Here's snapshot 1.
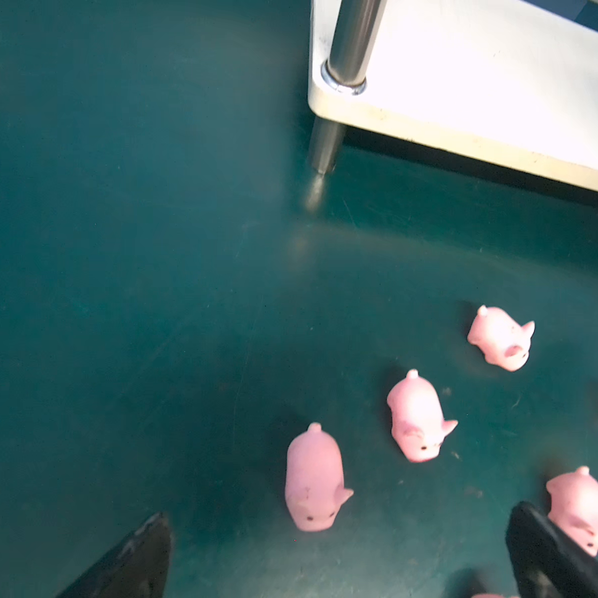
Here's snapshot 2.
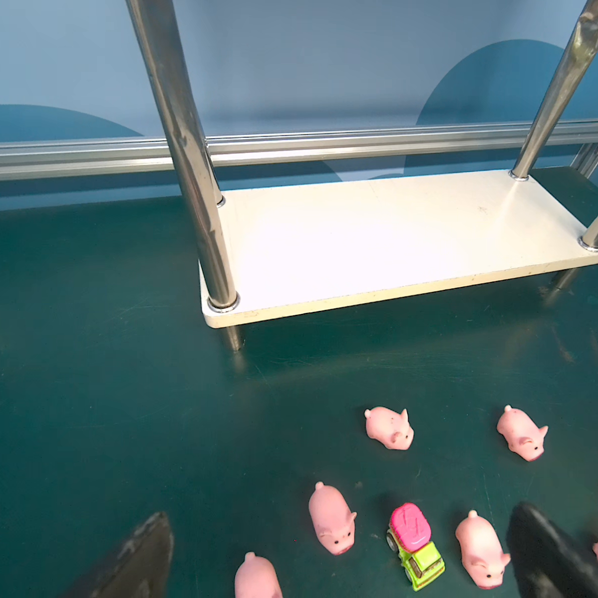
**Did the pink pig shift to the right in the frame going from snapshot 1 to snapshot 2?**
yes

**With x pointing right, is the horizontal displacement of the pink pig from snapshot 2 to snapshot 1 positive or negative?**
negative

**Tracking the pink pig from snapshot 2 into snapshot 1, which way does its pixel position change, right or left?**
left

